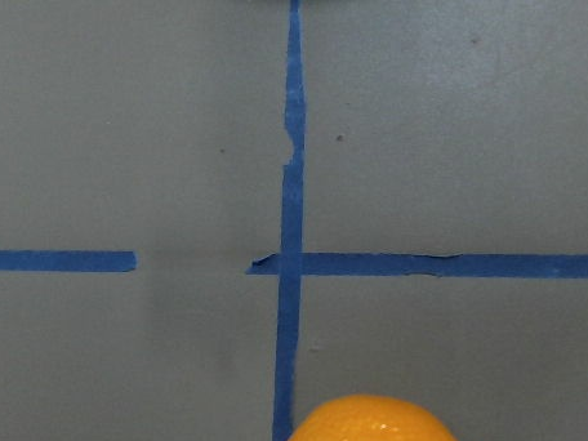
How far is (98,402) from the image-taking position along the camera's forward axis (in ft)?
0.89

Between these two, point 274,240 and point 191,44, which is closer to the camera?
point 274,240

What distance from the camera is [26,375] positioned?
27.9cm

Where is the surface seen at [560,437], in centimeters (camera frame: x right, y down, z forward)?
(10.8, 8.9, 23.5)

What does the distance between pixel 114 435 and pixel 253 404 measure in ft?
0.21

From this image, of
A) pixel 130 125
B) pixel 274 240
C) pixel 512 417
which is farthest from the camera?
pixel 130 125

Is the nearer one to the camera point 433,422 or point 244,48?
point 433,422

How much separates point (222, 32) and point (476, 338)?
0.18 m

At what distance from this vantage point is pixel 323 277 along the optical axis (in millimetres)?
263

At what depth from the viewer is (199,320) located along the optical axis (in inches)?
10.61

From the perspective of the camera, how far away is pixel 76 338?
27.8cm

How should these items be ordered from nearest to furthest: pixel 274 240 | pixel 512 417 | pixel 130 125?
pixel 512 417
pixel 274 240
pixel 130 125

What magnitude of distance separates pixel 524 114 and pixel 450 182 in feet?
0.14

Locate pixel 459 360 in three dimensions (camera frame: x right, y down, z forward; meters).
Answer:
(0.070, 0.059, 0.247)

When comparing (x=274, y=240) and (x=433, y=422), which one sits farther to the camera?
(x=274, y=240)

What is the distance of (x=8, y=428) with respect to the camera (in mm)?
277

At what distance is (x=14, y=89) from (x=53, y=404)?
0.510 ft

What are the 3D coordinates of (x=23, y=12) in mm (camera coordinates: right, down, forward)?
(-137, -106, 314)

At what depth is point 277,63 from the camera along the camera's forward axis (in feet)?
0.93

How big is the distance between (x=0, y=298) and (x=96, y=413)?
0.07m

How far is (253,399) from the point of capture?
0.851 ft

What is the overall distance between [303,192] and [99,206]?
0.321ft

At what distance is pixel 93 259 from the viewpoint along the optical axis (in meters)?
0.28
